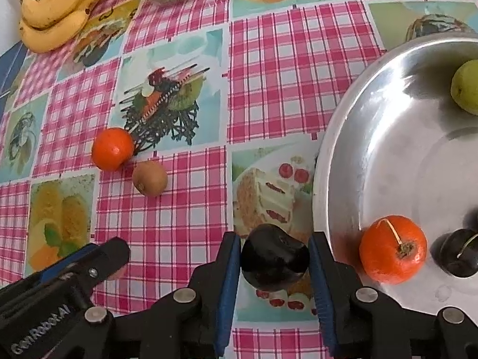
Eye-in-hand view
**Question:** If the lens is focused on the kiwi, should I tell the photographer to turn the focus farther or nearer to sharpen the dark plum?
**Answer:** Nearer.

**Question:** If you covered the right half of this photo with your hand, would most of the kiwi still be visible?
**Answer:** Yes.

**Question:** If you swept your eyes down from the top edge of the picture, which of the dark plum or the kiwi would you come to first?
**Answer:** The kiwi.

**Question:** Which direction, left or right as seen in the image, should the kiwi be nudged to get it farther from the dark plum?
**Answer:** Left.

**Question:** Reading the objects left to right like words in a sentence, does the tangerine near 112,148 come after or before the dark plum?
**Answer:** Before.

